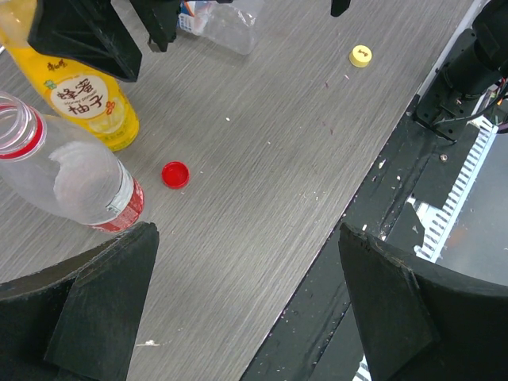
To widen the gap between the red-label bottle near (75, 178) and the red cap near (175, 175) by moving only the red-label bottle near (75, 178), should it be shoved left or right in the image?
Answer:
Left
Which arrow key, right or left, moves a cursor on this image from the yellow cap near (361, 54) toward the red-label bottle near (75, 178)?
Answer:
Left
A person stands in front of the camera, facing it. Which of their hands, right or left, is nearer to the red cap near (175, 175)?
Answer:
Right
